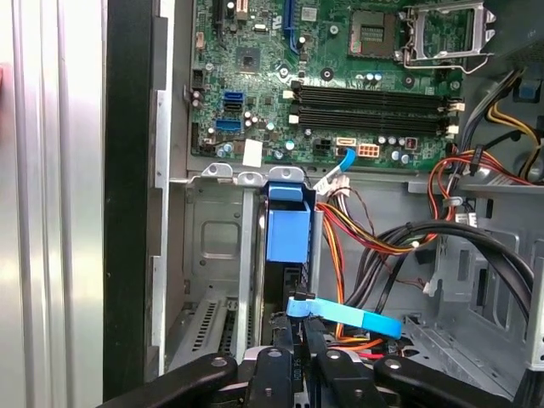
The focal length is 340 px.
The z-distance from the camera to the disk located at (287,230) is 6.9 inches.
Of the spot at (287,138) and the spot at (537,194), the one sitting further away is the spot at (287,138).
From the disk located at (287,230) to the spot at (128,324) it is 3.5 inches.
